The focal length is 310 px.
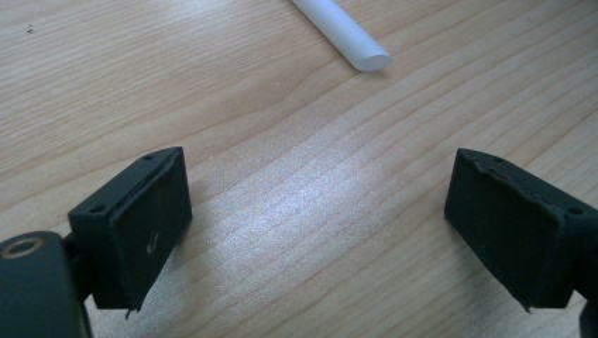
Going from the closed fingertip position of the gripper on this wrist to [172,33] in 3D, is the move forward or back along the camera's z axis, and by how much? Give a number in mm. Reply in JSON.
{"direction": "forward", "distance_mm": 21}

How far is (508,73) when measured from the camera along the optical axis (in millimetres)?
127

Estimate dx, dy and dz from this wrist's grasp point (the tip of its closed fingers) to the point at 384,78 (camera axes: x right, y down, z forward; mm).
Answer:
(25, -39, 13)

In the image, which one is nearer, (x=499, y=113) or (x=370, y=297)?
(x=370, y=297)

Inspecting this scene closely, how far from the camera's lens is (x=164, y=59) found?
12.7cm

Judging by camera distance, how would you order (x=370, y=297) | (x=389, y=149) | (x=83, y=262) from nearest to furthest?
(x=83, y=262)
(x=370, y=297)
(x=389, y=149)

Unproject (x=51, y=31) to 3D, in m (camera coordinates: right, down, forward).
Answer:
(-0.108, -0.060, 0.132)

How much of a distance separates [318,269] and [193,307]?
38mm

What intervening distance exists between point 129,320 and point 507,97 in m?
0.155

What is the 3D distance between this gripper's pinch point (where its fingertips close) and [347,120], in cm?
2.3

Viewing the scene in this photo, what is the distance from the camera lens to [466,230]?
86 mm

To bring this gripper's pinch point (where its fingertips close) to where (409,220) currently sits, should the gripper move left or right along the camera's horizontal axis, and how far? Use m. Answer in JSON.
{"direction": "right", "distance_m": 0.027}

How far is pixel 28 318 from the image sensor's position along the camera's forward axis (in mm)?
45

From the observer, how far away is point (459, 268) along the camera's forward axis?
0.094 m

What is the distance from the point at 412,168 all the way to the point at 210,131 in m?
0.074

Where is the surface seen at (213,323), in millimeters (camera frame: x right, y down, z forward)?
(-25, 44, 88)

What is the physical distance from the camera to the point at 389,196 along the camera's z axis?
104mm

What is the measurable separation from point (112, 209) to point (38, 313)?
0.020 m

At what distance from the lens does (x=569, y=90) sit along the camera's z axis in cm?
12.4

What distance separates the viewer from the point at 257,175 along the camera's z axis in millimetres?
107

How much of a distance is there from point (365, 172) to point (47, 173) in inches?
4.37

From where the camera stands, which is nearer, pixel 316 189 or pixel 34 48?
pixel 316 189

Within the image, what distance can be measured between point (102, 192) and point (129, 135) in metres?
0.053

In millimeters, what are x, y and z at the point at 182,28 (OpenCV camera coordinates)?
(-51, -62, 134)

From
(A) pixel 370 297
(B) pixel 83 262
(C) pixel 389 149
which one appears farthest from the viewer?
(C) pixel 389 149

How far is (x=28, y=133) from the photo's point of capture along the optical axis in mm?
112
